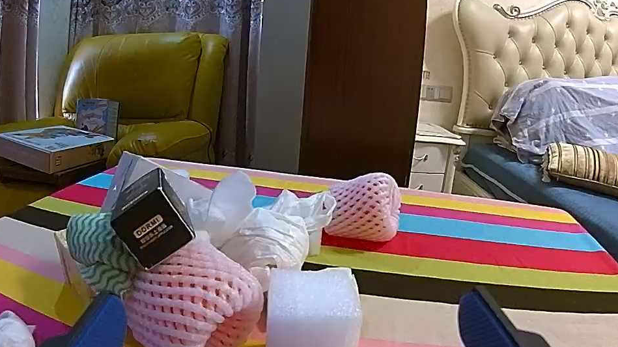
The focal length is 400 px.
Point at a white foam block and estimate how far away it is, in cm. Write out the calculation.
Position in the image: (314, 323)
Endpoints: (267, 332), (359, 335)
Apparent size = sqrt((359 - 267)**2 + (335 - 332)**2) = 92 px
Physical size ~ 5.0 cm
Depth = focal length * physical size / apparent size = 400 * 5.0 / 92 = 21.7 cm
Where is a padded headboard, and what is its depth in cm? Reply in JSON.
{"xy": [581, 36], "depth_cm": 173.1}
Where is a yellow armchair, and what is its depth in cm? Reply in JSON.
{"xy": [165, 77], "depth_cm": 162.0}
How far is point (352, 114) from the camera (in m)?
0.89
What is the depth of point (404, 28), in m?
0.83
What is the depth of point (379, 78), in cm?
86.9
